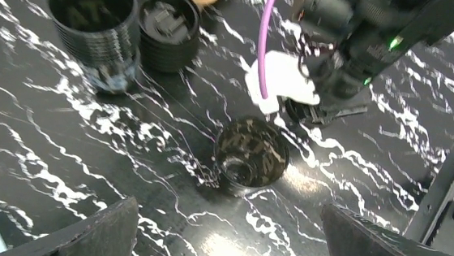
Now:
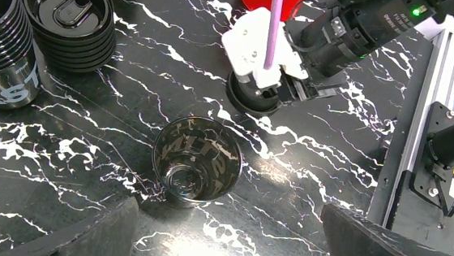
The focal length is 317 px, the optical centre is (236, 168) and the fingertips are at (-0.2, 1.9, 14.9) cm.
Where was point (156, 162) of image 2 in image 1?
[216, 153]
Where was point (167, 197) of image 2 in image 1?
[220, 184]
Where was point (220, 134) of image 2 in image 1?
[274, 138]
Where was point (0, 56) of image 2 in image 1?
[113, 51]
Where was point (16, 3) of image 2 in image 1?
[133, 14]
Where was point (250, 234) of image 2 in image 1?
[287, 230]
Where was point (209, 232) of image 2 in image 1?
[250, 221]
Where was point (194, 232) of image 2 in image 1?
[237, 217]
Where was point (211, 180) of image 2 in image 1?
[259, 175]
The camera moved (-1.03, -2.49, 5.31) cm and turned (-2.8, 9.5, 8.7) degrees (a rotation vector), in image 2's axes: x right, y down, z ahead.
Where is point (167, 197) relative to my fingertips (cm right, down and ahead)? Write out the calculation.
In image 1: (220, 184)
Lens distortion: small
With the camera's turn undone = (220, 184) rotated by (2.8, -9.5, -8.7) degrees = (168, 175)
Parallax in y = 175 - 197 = -22 px
Pixels from centre = 175 - 168 = 7 px
Depth = (focal length × move down - pixels from centre × move ahead) / parallax = (317 × (-2.49) - 7 × 5.31) / (-22) = (-789.33 - 37.17) / (-22) = -826.5 / (-22) = 37.6 cm
Right of the camera = (x - centre x) × depth / focal length = (167 - 236) × 37.6 / 317 = -8.2 cm
Down from the camera = (y - centre y) × depth / focal length = (197 - 168) × 37.6 / 317 = 3.4 cm
From the fingertips = (right, down, depth) - fingertips = (-8.2, 3.4, 37.6) - (-0.2, 1.9, 14.9) = (-8.0, 1.5, 22.7) cm
Between the fingers? no
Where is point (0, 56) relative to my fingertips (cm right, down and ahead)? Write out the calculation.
In image 1: (113, 51)
Lens distortion: small, but the point shifts too little to triangulate reliably
Depth ≈ 26.6 cm
Right of the camera ≈ -20.1 cm
Down from the camera ≈ -9.5 cm
From the fingertips = (right, down, depth) - fingertips = (-20.1, -9.5, 26.6) - (-0.2, 1.9, 14.9) = (-19.9, -11.4, 11.7) cm
Between the fingers? no
